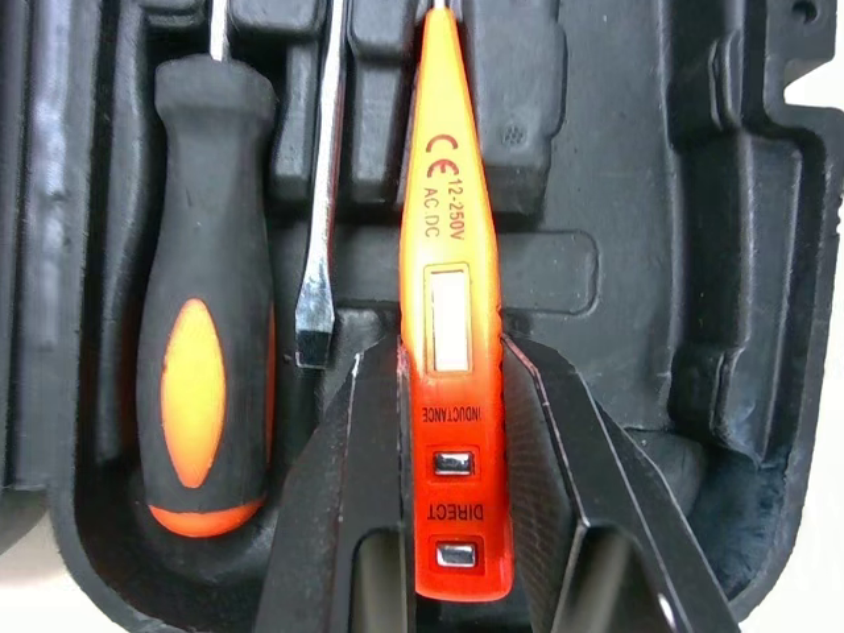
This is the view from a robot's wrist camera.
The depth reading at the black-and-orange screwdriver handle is 9 centimeters.
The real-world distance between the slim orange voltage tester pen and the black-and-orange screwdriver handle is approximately 5 centimeters.
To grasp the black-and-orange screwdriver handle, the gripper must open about 2 centimeters.
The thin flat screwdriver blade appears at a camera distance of 10 centimeters.
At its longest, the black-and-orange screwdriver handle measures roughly 9 centimeters.
